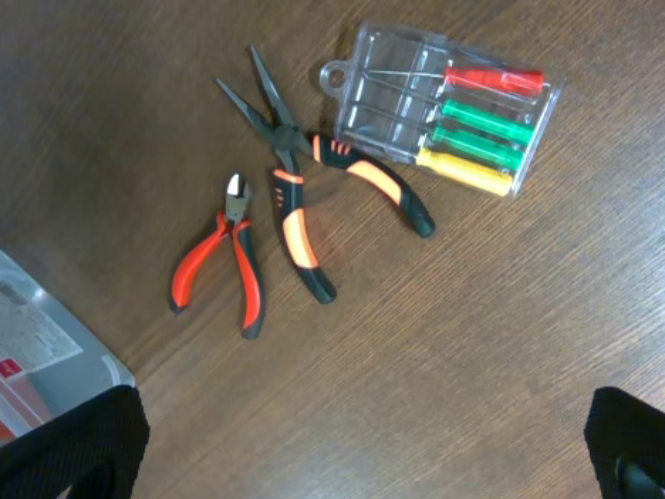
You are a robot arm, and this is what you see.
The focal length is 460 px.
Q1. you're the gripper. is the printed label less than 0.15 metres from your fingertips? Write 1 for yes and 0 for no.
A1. 0

